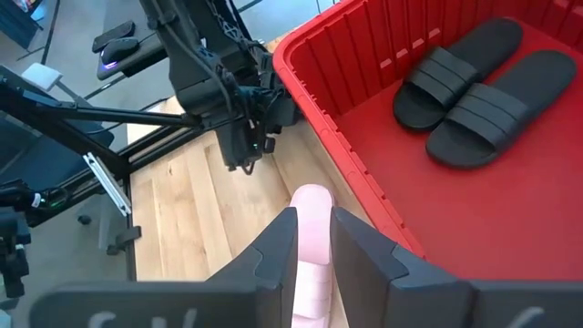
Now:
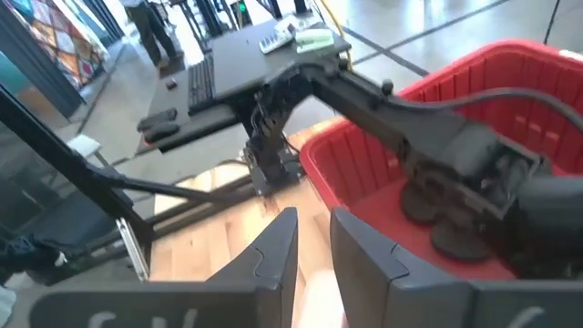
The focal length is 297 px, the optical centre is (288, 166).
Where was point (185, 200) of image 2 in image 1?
[158, 126]
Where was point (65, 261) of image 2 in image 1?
[42, 201]
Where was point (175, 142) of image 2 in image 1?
[138, 62]
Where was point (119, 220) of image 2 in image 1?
[87, 155]
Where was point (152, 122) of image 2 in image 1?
[108, 39]
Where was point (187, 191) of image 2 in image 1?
[158, 117]
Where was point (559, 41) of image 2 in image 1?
out of view
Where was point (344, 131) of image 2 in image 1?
[326, 26]
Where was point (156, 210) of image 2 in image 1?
[129, 141]
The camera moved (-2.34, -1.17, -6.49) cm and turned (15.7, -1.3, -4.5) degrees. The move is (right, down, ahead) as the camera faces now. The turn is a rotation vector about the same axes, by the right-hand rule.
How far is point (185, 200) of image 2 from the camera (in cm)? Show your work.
In image 1: (158, 126)
Lens distortion: small
Without the rotation = (158, 126) rotated by (-15.7, 1.3, 4.5) degrees = (167, 198)
Parallax in x = 167 - 185 = -18 px
Pixels from centre = 167 - 288 = -121 px
Depth = (focal length · move right - pixels from centre · move ahead) / parallax = (297 · (-2.34) - (-121) · (-6.49)) / (-18) = (-694.98 - 785.29) / (-18) = -1480.27 / (-18) = 82.2 cm
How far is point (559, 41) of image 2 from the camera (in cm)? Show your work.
In image 1: out of view, so can't triangulate
Depth by eye ≈ 221.5 cm
